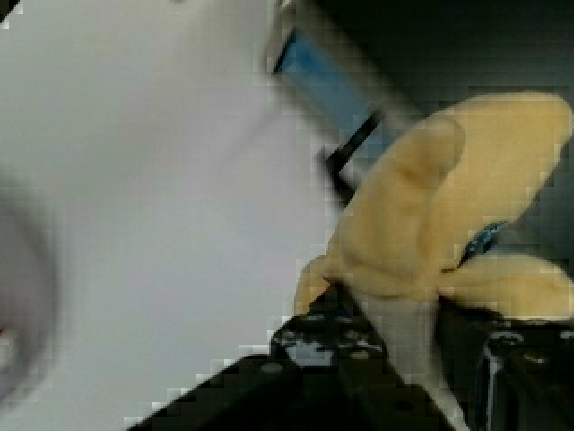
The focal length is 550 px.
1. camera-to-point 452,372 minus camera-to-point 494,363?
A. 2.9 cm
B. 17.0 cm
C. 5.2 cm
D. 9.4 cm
A.
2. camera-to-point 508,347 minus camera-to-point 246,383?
2.0 cm.
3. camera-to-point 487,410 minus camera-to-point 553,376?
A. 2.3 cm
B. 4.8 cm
A.
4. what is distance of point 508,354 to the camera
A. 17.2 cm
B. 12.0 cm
B.
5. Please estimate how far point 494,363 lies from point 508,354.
0.7 cm.
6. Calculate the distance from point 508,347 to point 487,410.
1.8 cm.
